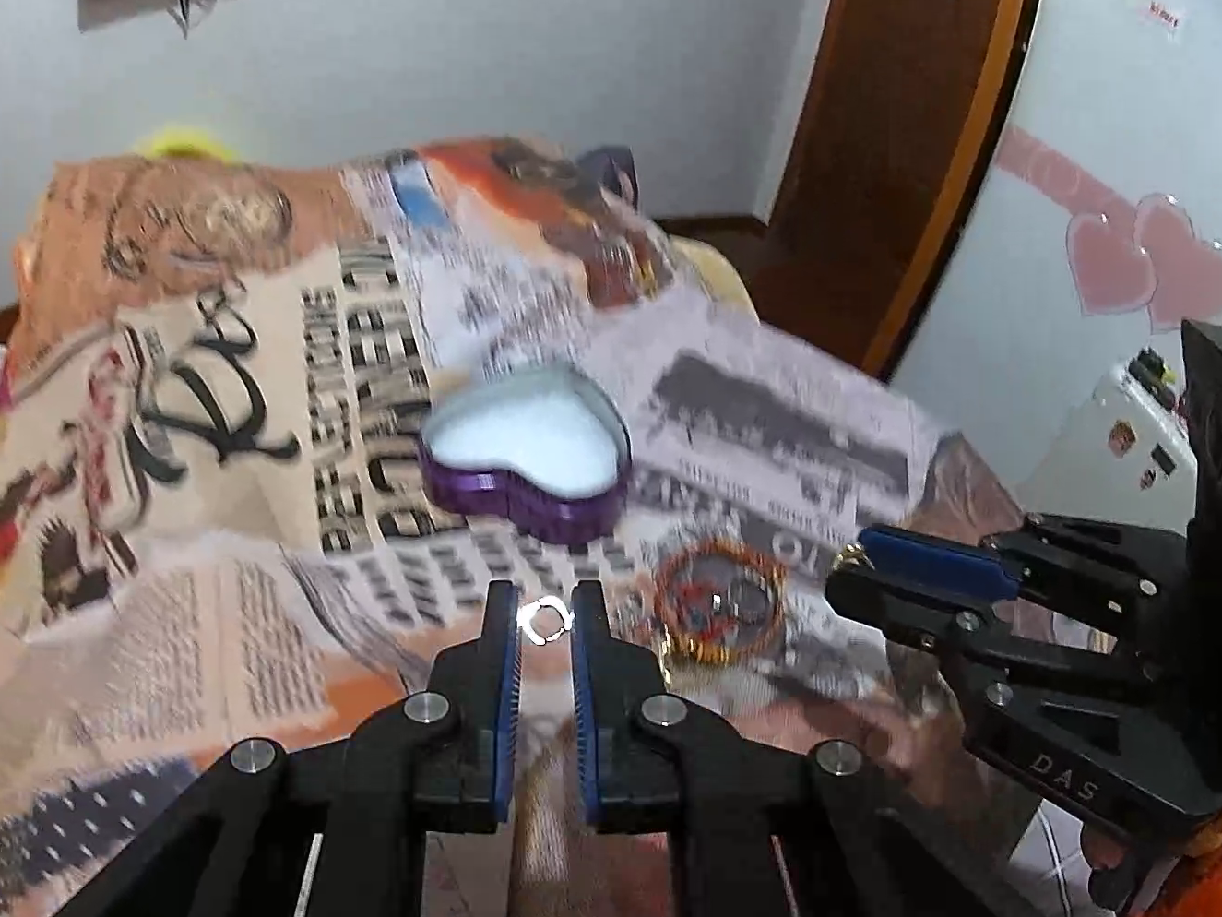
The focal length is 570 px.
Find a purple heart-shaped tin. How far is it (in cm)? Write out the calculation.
Position in the image: (527, 463)
Opposite edges: (432, 412), (630, 475)
Apparent size = sqrt((630 - 432)^2 + (475 - 412)^2) = 208 px
Physical size ≈ 10.1 cm
Depth = focal length * physical size / apparent size = 570 * 10.1 / 208 = 27.7 cm
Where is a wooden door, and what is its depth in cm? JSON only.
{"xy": [908, 103], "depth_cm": 131.7}
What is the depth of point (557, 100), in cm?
139.8
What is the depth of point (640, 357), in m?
0.367
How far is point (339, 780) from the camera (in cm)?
6.2
